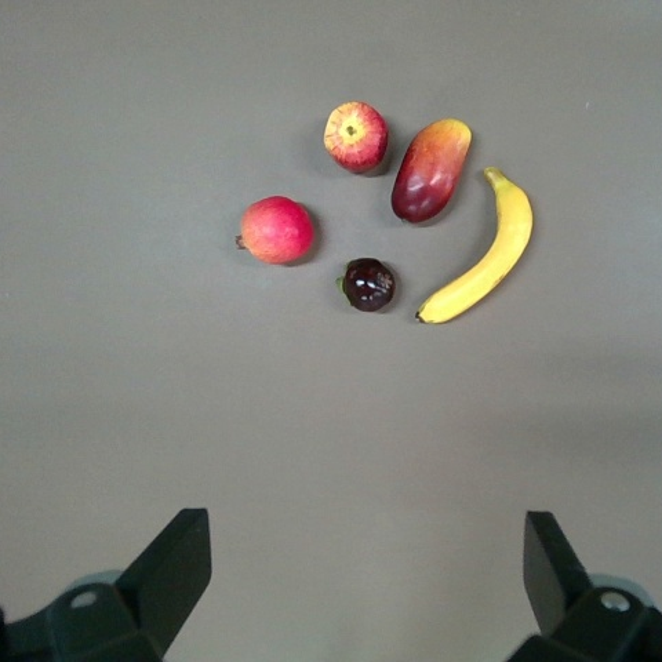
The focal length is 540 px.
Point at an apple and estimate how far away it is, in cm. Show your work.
Location: (357, 131)
Endpoints: (346, 168), (367, 104)
Size in pixels = √((367 − 346)² + (168 − 104)²) = 67 px
True size ≈ 7.0 cm
Depth = focal length × true size ÷ size in pixels = 540 × 7.0 ÷ 67 = 56.4 cm
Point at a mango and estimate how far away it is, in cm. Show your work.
Location: (430, 168)
Endpoints: (411, 222), (449, 119)
Size in pixels = √((449 − 411)² + (222 − 119)²) = 110 px
True size ≈ 11.8 cm
Depth = focal length × true size ÷ size in pixels = 540 × 11.8 ÷ 110 = 57.9 cm
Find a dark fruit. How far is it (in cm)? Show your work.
Location: (366, 283)
Endpoints: (354, 261), (382, 307)
Size in pixels = √((382 − 354)² + (307 − 261)²) = 54 px
True size ≈ 6.0 cm
Depth = focal length × true size ÷ size in pixels = 540 × 6.0 ÷ 54 = 60.0 cm
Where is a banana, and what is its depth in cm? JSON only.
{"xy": [468, 288], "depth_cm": 59.3}
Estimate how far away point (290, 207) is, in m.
0.588
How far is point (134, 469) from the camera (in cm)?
69.4
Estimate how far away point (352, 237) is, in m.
0.638
